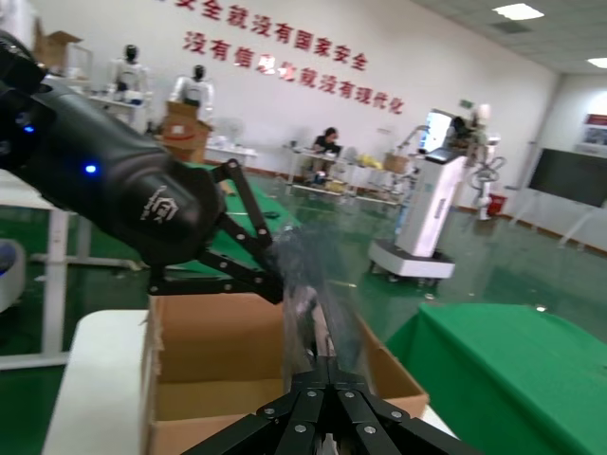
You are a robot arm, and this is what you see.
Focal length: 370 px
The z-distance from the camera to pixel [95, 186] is 0.24 meters.
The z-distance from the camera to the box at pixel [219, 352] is 0.58 meters.
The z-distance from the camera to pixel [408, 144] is 6.73 meters.
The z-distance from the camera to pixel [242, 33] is 5.43 meters.
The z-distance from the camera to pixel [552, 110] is 7.09 meters.
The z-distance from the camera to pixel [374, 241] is 3.41 meters.
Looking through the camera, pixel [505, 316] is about 1.23 meters away.
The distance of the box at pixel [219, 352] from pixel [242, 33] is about 5.80 meters.
